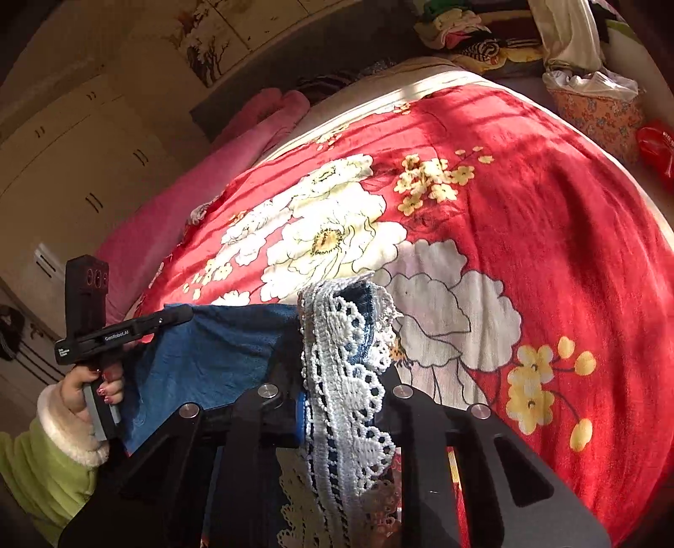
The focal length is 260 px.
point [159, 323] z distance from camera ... 0.22 metres
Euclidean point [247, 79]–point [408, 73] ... 1.52 metres
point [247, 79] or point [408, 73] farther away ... point [247, 79]
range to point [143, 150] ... 2.03 metres
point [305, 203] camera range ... 0.36 metres
